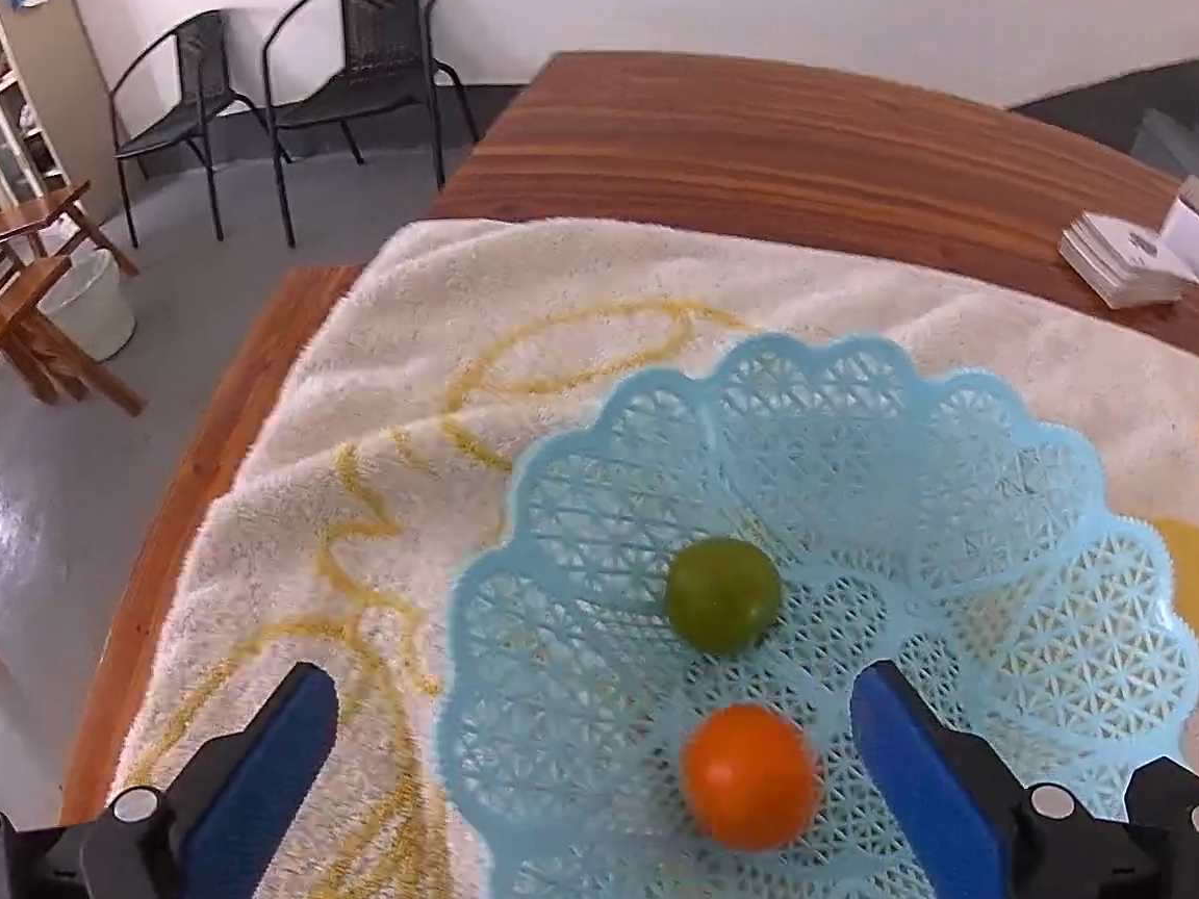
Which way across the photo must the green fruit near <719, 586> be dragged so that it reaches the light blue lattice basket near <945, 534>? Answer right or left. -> right
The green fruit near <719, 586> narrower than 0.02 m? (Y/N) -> N
